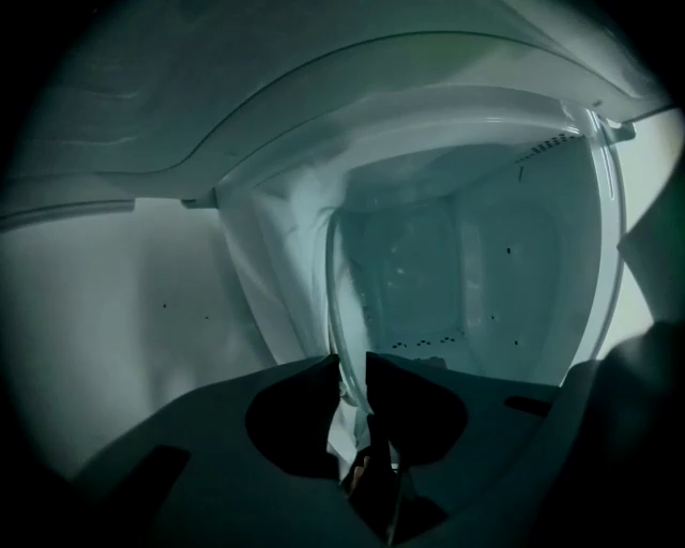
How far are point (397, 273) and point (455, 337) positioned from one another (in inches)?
7.37

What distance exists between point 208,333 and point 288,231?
8.2 centimetres

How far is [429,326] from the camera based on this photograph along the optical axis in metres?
0.315

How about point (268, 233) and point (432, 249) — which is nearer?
point (268, 233)

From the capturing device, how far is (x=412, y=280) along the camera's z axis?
299 mm

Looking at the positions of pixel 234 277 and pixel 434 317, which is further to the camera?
pixel 434 317

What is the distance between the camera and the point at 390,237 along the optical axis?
0.286 meters

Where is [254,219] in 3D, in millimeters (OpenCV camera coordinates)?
(-53, -31, 84)

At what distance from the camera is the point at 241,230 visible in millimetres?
86

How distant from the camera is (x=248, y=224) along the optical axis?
0.277 ft

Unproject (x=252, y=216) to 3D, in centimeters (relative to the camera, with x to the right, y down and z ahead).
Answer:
(-5.4, -3.2, 8.3)

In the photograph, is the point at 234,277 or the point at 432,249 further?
the point at 432,249

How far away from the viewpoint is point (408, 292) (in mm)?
308

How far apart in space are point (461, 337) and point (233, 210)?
40.2 cm

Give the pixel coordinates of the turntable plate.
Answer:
[334, 284]

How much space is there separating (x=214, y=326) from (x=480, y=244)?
31.9 centimetres

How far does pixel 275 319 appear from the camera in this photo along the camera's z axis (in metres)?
0.099

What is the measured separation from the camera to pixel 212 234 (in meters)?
0.090
